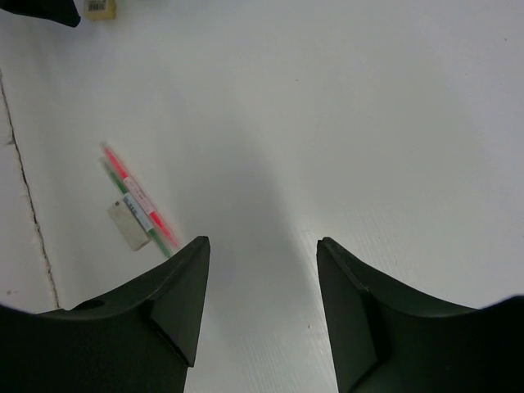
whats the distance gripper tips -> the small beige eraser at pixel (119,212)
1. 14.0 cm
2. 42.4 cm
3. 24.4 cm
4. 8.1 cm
3
